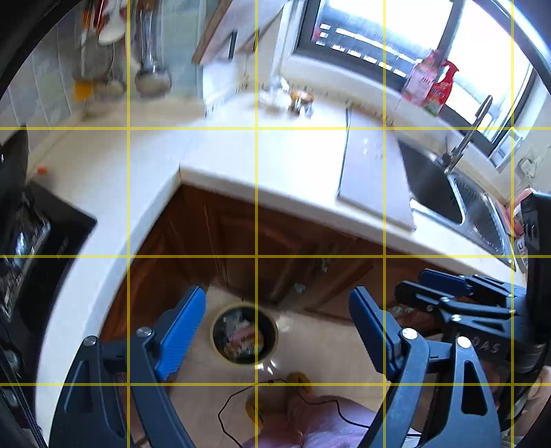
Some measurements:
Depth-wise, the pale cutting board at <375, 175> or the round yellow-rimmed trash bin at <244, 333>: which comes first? The pale cutting board.
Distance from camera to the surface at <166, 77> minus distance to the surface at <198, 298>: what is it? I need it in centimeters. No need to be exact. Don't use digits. Twenty-five centimetres.
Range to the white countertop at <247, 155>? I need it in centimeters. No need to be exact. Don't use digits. Thirty-seven centimetres.
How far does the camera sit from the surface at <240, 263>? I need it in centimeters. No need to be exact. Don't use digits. Sixty-two centimetres.
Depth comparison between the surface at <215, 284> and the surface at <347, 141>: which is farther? The surface at <215, 284>.
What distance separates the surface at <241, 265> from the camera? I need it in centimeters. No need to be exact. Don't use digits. Sixty-four centimetres.
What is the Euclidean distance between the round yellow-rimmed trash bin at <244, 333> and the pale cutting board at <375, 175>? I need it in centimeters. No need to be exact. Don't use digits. Seventy-five centimetres.
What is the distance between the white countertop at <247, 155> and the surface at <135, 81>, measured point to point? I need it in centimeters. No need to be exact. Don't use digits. Thirty-six centimetres.
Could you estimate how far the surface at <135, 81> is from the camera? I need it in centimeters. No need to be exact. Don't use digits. Thirty-two centimetres.
